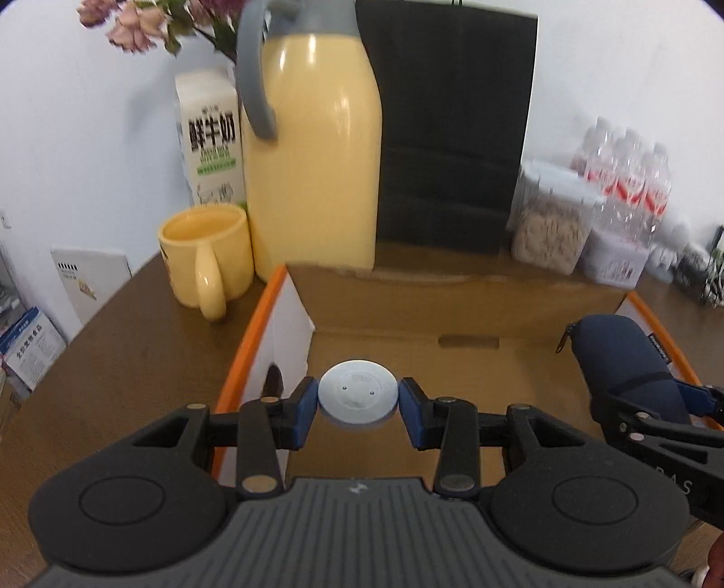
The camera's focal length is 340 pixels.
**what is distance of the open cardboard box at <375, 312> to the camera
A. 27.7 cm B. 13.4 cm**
A

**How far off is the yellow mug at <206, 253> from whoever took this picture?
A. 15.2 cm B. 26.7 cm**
B

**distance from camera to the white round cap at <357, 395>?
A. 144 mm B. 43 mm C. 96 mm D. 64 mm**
A

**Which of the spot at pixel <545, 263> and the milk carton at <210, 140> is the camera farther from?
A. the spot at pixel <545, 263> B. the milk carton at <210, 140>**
A

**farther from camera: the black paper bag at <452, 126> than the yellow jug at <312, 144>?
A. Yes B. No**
A

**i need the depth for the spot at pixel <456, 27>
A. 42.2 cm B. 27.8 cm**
B

